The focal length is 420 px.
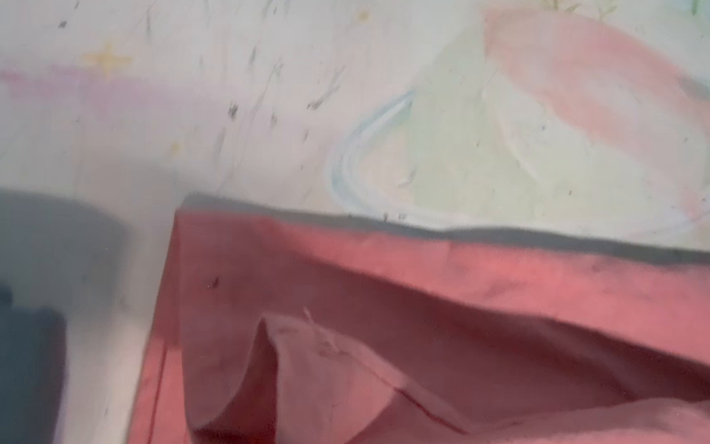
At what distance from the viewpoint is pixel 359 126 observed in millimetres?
225

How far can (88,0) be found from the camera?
19.6cm

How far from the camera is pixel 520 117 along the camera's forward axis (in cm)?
25.6

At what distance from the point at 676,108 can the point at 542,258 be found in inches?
5.73

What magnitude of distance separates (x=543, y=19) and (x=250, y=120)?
0.635ft

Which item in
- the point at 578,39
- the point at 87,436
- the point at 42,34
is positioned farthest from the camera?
the point at 578,39

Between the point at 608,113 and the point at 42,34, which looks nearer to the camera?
the point at 42,34

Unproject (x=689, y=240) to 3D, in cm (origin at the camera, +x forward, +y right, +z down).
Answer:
(27.0, 18.8, 1.0)

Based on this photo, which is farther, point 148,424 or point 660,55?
point 660,55

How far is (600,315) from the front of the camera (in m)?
0.230

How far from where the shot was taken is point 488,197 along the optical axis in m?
0.238

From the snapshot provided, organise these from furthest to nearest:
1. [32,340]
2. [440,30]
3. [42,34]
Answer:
[440,30], [42,34], [32,340]

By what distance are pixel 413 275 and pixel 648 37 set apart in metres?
0.227

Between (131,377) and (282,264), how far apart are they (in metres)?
0.078

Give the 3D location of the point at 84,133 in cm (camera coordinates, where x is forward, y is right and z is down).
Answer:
(18.2, -12.8, -3.9)

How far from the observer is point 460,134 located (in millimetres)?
242

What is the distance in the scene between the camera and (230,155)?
0.200 meters

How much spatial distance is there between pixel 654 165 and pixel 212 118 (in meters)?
0.257

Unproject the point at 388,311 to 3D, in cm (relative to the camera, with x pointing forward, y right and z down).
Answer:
(20.1, 1.4, 4.0)

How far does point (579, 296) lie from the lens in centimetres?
23.0

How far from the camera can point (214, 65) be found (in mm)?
208

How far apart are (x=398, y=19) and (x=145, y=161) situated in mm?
159
